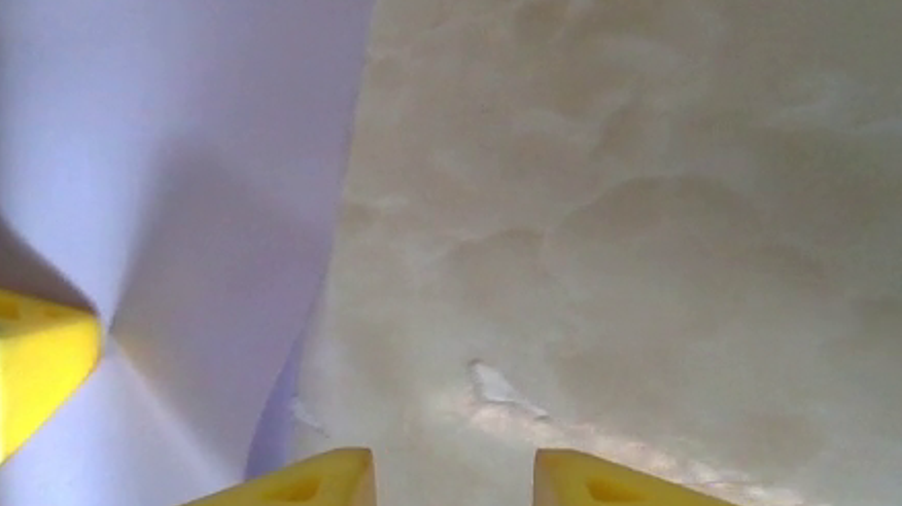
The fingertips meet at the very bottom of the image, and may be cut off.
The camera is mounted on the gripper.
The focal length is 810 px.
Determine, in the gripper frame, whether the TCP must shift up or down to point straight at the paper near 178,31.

up

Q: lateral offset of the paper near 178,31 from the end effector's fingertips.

6 cm left

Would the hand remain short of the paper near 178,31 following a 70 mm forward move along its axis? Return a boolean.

true

